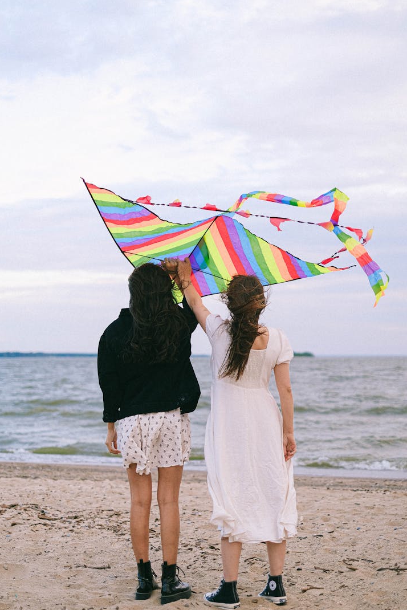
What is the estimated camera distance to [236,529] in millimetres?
2839

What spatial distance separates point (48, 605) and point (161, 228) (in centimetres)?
217

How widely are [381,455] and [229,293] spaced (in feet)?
26.4

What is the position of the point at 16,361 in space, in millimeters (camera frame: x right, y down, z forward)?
(-25314, 7582, 76546)

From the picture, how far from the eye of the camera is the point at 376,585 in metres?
3.16

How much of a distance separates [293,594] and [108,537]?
1.80m

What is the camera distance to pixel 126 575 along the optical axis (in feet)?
11.6

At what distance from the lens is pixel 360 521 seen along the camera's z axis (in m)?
4.85

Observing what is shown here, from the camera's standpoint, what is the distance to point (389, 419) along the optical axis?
1448 cm

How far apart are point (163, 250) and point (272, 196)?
2.42 feet

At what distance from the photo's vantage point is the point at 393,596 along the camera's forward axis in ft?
9.78

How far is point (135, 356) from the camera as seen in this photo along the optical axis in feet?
9.62

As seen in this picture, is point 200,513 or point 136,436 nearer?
point 136,436

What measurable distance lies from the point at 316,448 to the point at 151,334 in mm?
8347

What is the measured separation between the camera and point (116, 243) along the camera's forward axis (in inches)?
136

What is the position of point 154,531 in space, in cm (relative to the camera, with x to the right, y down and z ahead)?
(-40, 184, 461)

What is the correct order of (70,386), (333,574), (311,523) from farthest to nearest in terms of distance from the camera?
(70,386) → (311,523) → (333,574)

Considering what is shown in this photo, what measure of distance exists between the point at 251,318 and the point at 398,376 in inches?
1269

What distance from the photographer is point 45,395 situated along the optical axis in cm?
2016

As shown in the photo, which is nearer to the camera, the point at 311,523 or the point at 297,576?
the point at 297,576

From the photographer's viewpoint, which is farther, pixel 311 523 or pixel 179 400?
pixel 311 523

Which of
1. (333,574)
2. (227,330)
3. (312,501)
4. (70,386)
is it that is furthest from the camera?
(70,386)

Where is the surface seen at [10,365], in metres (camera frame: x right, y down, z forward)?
(-19.62, 6.11, 57.58)
